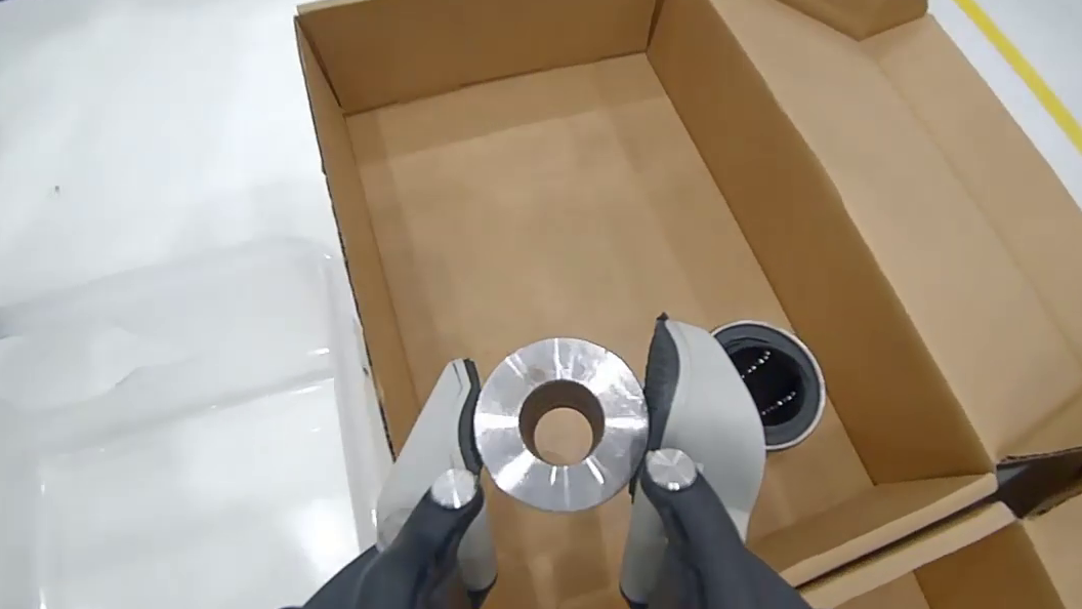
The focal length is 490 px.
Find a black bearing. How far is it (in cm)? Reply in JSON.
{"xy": [771, 396], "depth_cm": 20.1}
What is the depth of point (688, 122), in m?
0.309
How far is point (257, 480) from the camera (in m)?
0.230
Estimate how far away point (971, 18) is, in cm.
141.6
